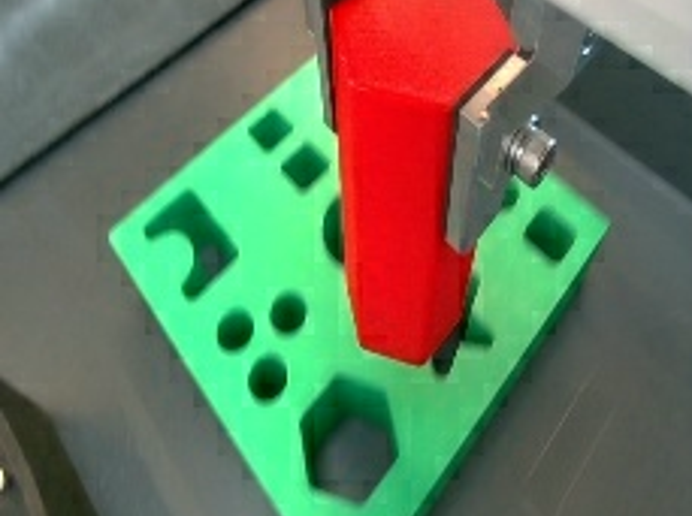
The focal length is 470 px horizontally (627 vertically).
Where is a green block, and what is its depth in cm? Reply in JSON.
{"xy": [237, 254], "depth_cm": 31.1}
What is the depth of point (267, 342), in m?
0.272
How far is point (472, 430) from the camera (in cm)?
25.0
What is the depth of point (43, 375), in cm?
32.1
